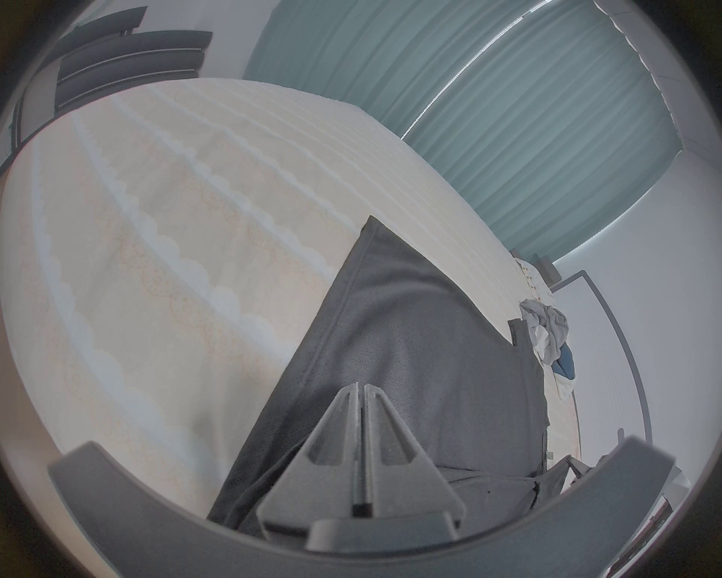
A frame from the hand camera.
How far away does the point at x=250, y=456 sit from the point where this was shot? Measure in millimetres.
72 mm
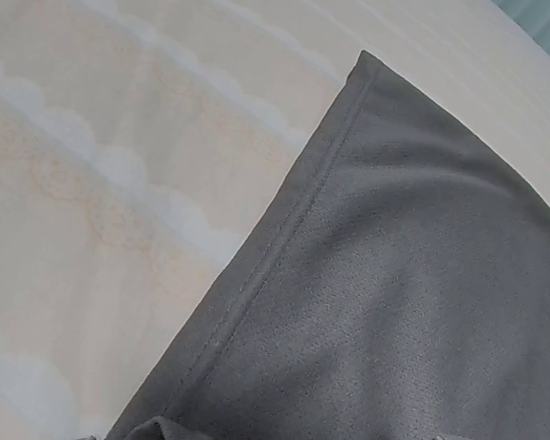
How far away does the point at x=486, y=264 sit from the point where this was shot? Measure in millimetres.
186 mm
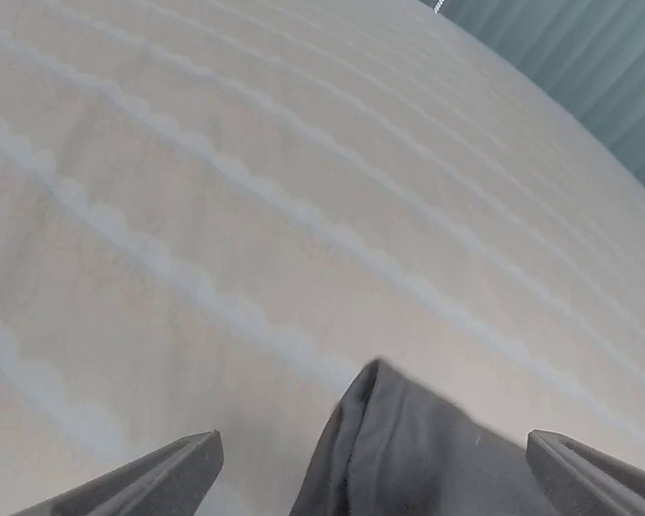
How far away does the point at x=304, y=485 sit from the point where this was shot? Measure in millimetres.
123 mm
